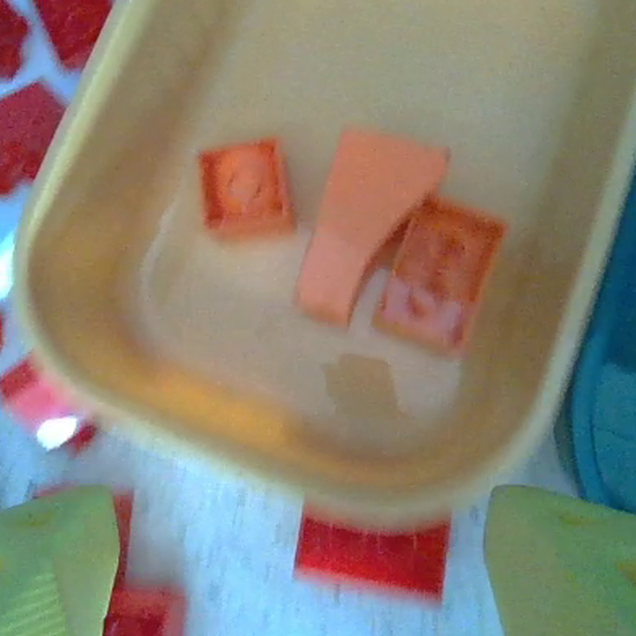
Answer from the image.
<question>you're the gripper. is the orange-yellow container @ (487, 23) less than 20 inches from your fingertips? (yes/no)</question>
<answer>Yes.</answer>
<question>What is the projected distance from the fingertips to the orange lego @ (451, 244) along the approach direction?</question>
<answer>Approx. 13.4 centimeters.</answer>
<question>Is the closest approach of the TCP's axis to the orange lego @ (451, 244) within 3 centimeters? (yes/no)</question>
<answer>No.</answer>
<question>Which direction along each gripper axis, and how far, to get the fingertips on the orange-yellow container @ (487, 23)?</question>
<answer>Right: 7.8 centimeters / up: 5.3 centimeters / forward: 20.9 centimeters.</answer>
